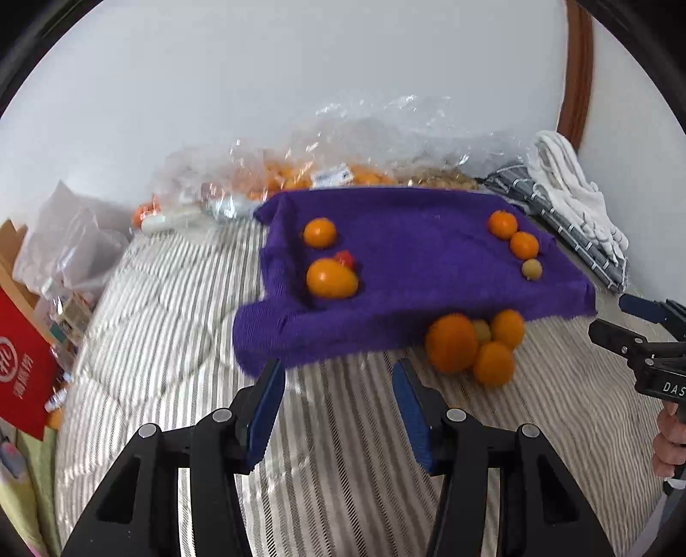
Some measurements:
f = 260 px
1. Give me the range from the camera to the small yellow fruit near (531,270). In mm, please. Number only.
235
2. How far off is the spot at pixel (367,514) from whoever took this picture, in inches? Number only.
4.3
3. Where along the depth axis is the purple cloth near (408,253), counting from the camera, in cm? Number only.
26.9
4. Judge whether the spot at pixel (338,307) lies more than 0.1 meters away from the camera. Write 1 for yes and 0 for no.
1
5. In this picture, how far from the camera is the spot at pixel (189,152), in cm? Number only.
28.6
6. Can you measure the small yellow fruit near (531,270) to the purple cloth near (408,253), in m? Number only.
0.145
